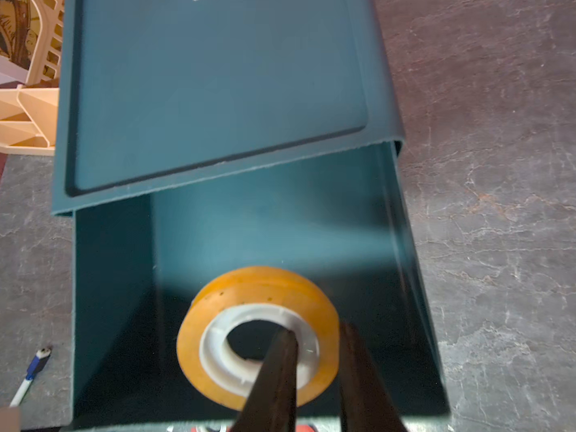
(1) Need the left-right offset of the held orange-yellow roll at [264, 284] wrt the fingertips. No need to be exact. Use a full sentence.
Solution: In the left-right direction, the held orange-yellow roll at [264, 284] is displaced from the claw by 2 cm left.
